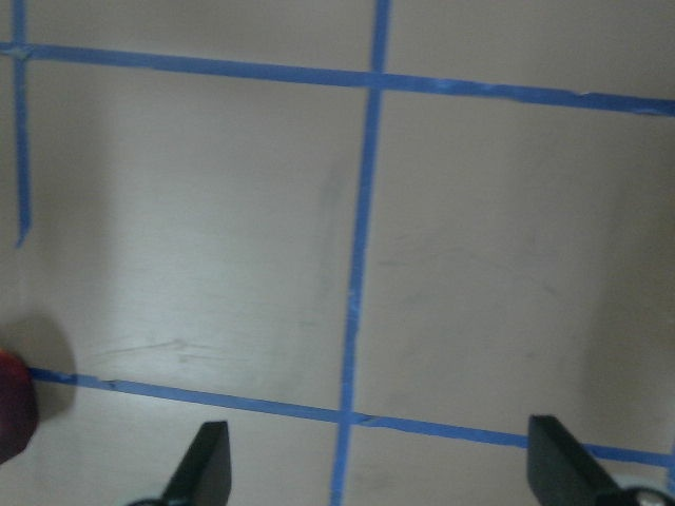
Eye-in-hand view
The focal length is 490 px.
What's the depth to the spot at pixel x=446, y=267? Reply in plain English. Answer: As far as I can tell, the spot at pixel x=446, y=267 is 33 cm from the camera.
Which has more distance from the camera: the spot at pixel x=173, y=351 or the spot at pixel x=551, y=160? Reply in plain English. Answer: Checking the spot at pixel x=551, y=160 against the spot at pixel x=173, y=351, the farther from the camera turns out to be the spot at pixel x=173, y=351.
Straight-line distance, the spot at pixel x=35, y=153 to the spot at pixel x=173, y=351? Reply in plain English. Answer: A straight line from the spot at pixel x=35, y=153 to the spot at pixel x=173, y=351 would be 17 cm long.
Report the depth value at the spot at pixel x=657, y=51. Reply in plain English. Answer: As far as I can tell, the spot at pixel x=657, y=51 is 30 cm from the camera.
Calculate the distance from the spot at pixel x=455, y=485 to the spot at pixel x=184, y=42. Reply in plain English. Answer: As the crow flies, the spot at pixel x=455, y=485 to the spot at pixel x=184, y=42 is 37 cm.
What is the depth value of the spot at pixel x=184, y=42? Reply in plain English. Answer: The spot at pixel x=184, y=42 lies at roughly 32 cm from the camera.
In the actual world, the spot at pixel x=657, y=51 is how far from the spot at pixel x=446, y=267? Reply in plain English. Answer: Straight-line distance, the spot at pixel x=657, y=51 to the spot at pixel x=446, y=267: 18 cm.
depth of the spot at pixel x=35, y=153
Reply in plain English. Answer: The camera is separated from the spot at pixel x=35, y=153 by 34 cm.
